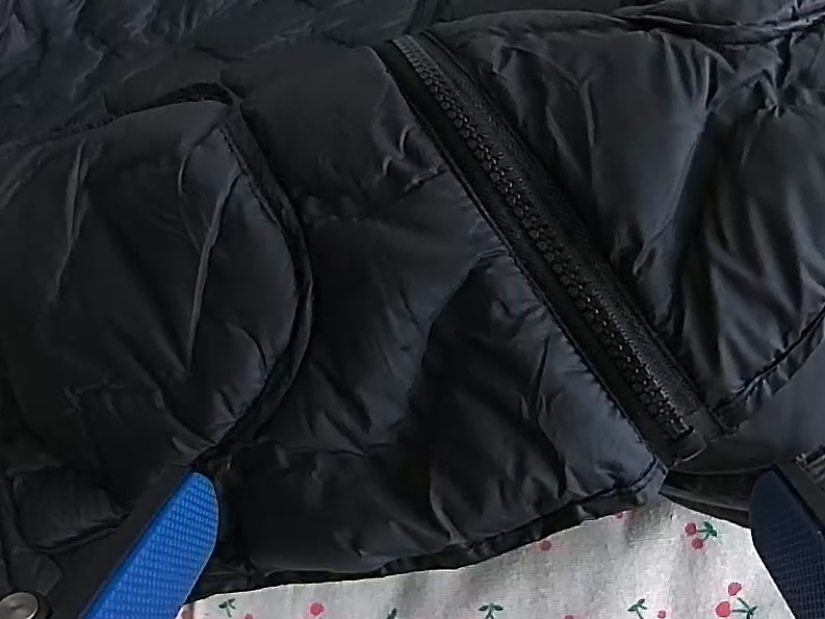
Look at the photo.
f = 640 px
Query: How far away does the zipper at column 520, row 200 sit from the point where this was shot?
Result: 15.2 centimeters
Query: The zipper at column 520, row 200 width?
Result: 1.7 centimeters
